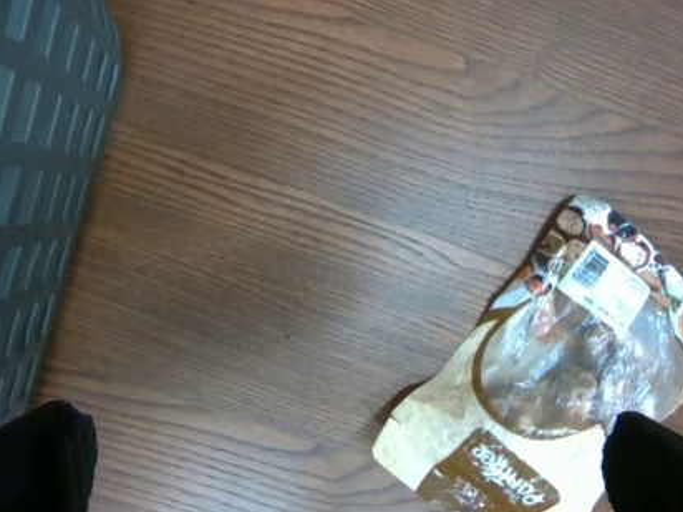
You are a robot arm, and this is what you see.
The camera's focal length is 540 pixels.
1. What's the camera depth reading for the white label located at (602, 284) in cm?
Approx. 34.7 cm.
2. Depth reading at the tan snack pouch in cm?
Approx. 34.4 cm.
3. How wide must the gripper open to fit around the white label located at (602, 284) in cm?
Approx. 5.0 cm.
